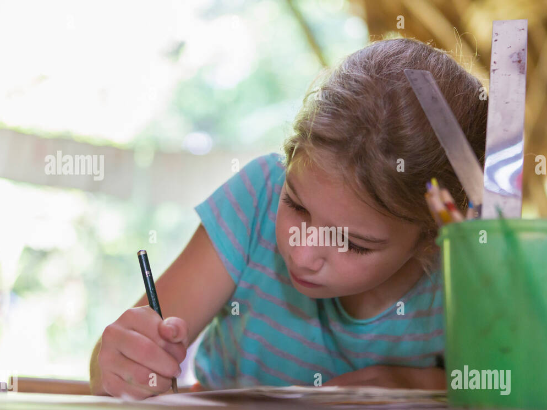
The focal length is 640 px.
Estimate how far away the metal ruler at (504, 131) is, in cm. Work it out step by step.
Opposite edges: (509, 19), (501, 215)
True span ≈ 16.4 cm
Span in the image = √((509 - 501)² + (215 - 19)²) = 196 px
Distance = focal length · true span / span in the image = 640 · 16.4 / 196 = 53.6 cm
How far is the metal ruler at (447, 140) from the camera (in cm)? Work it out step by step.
Opposite edges: (412, 69), (481, 204)
True span ≈ 13.5 cm
Span in the image = √((481 - 412)² + (204 - 69)²) = 152 px
Distance = focal length · true span / span in the image = 640 · 13.5 / 152 = 56.8 cm
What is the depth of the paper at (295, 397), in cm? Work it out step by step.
Opposite edges: (145, 399), (447, 401)
True span ≈ 23.5 cm
Span in the image = √((447 - 145)² + (401 - 399)²) = 302 px
Distance = focal length · true span / span in the image = 640 · 23.5 / 302 = 49.8 cm
